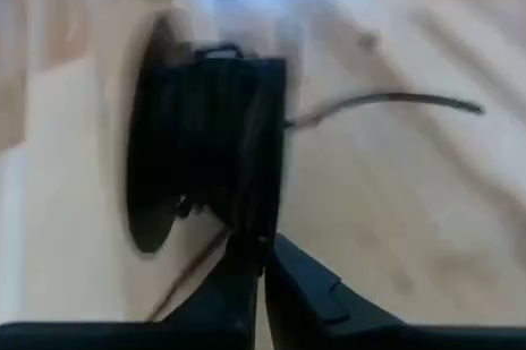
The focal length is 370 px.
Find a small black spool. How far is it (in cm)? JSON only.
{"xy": [209, 104], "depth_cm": 9.2}
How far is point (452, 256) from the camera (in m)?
0.112
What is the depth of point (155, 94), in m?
0.093
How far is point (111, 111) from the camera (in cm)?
17.7
